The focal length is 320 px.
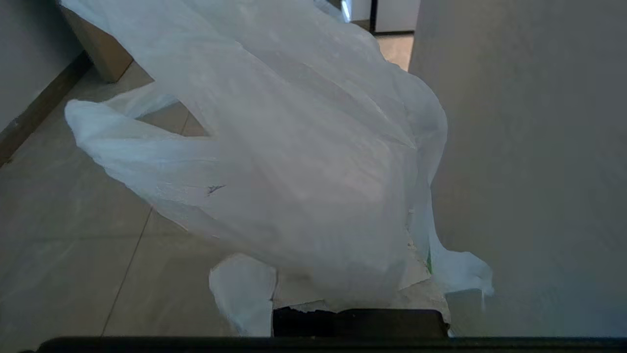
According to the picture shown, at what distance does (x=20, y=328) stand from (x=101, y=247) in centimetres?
22.2

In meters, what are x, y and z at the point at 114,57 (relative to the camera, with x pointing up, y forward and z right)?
(0.538, 1.402, -0.902)

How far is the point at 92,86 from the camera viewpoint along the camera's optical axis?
1409 millimetres

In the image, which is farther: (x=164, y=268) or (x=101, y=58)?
(x=101, y=58)

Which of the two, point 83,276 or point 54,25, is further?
point 54,25

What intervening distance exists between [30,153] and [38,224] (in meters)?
0.372

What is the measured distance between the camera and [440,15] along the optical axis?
417 mm

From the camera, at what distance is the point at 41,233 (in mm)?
881

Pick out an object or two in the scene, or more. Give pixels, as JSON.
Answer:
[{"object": "trash bag", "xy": [294, 162]}]

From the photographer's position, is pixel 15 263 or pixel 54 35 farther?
pixel 54 35

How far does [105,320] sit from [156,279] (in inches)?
5.13

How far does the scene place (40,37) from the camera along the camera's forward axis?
49.94 inches

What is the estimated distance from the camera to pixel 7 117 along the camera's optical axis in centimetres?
111.2

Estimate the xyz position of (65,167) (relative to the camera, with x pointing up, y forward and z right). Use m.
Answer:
(0.033, 1.058, -0.850)

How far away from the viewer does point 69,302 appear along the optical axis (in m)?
0.745

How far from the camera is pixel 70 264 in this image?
2.666 feet

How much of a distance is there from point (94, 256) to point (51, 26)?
3.667 feet

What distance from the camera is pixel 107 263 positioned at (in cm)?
81.1
